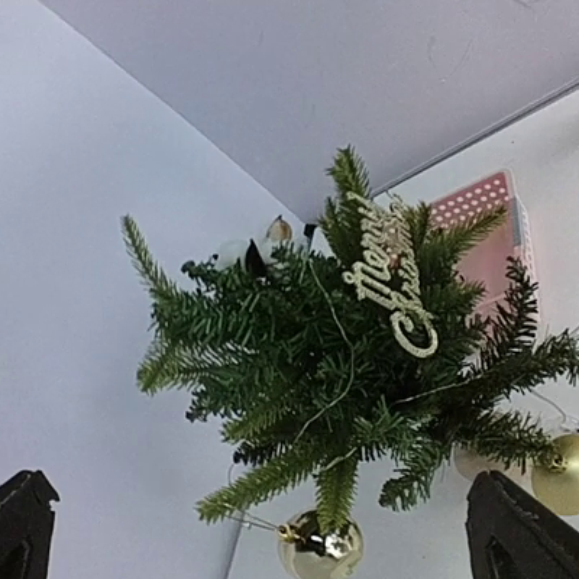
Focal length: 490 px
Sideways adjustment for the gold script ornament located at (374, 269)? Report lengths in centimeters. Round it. 6 centimeters to the right
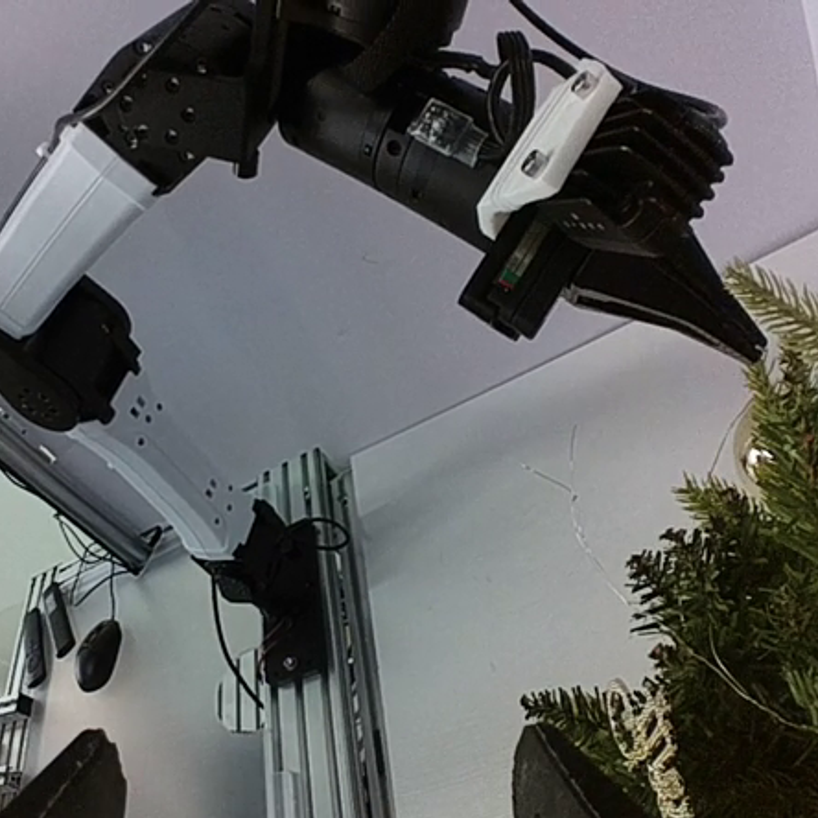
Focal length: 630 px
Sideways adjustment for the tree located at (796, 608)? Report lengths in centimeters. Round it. 12 centimeters to the right
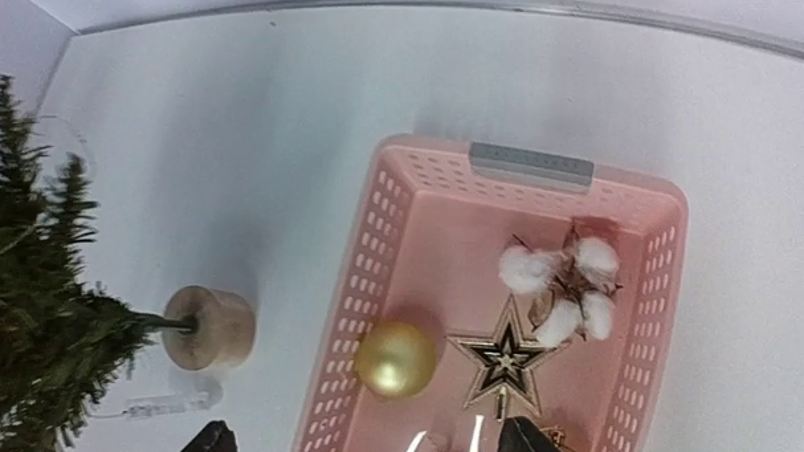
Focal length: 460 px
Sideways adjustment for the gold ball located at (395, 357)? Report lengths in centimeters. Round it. 2 centimeters to the right
